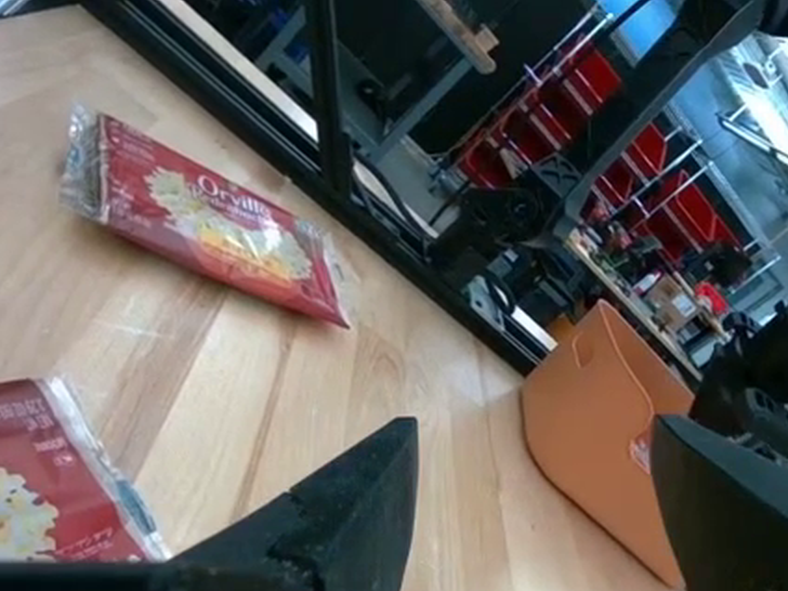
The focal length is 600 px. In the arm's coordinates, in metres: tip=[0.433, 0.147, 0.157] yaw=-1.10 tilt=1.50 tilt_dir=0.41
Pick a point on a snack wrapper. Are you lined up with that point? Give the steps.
Snack wrapper: at (2, 489)
Spot straight below the gripper: below the picture
Error right in the picture ≈ -0.073 m
Error up in the picture ≈ 0.047 m
Picture right, in the arm's axes = (cos(yaw), sin(yaw)) = (cos(-1.10), sin(-1.10)) = (0.454, -0.891)
Picture up, in the arm's axes = (-sin(yaw), cos(yaw)) = (0.891, 0.454)
Move = error right × picture right + error up × picture up = -0.073 × (0.454, -0.891) + 0.047 × (0.891, 0.454) = (0.009, 0.086) m
Goal = tip + move = (0.433, 0.147) + (0.009, 0.086) = (0.442, 0.233) m
Length of the move = √(0.009² + 0.086²) = 0.086 m
Lined up (within 0.02 m)? 0.086 ≥ 0.02, so no
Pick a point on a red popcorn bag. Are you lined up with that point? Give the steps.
Red popcorn bag: at (140, 186)
Spot straight below the gripper: below the picture
Error right in the picture ≈ -0.136 m
Error up in the picture ≈ 0.225 m
Picture right, in the arm's axes = (cos(yaw), sin(yaw)) = (cos(-1.10), sin(-1.10)) = (0.454, -0.891)
Picture up, in the arm's axes = (-sin(yaw), cos(yaw)) = (0.891, 0.454)
Move = error right × picture right + error up × picture up = -0.136 × (0.454, -0.891) + 0.225 × (0.891, 0.454) = (0.139, 0.223) m
Goal = tip + move = (0.433, 0.147) + (0.139, 0.223) = (0.572, 0.370) m
Length of the move = √(0.139² + 0.223²) = 0.263 m
Lined up (within 0.02 m)? 0.263 ≥ 0.02, so no
